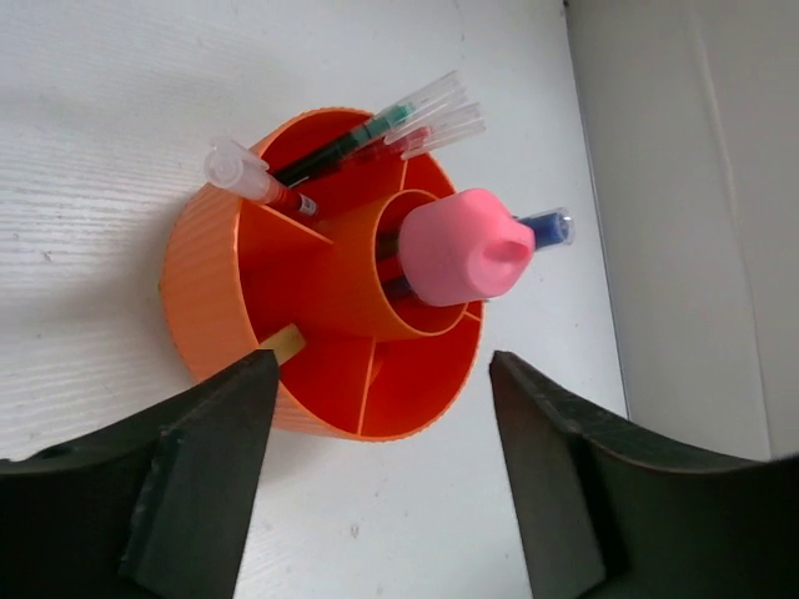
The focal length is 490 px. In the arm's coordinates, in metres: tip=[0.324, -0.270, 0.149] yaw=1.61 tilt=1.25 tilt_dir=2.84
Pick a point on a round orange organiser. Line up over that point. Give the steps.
Round orange organiser: at (226, 290)
Spot straight below the gripper: (195, 382)
Offset right in the picture ≈ -0.029 m (measured parallel to the ground, though from here the point appears right of the landing spot)
Offset up in the picture ≈ 0.026 m
Picture right, in the arm's axes = (cos(yaw), sin(yaw)) = (cos(1.61), sin(1.61)) = (-0.039, 0.999)
Picture up, in the arm's axes = (-sin(yaw), cos(yaw)) = (-0.999, -0.039)
Move = offset right × picture right + offset up × picture up = -0.029 × (-0.039, 0.999) + 0.026 × (-0.999, -0.039) = (-0.025, -0.030) m
New position = tip + move = (0.324, -0.270) + (-0.025, -0.030) = (0.299, -0.300) m
Length of the move = √((-0.025)² + (-0.030)²) = 0.039 m
Already lined up (within 0.02 m)? 0.039 ≥ 0.02, so no
